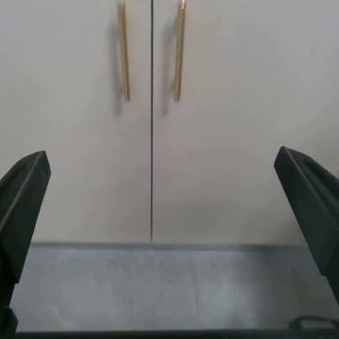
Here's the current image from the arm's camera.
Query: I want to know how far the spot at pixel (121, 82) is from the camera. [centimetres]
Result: 51.7
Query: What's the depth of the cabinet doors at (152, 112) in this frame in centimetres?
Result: 56.4
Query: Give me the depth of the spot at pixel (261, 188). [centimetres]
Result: 72.5
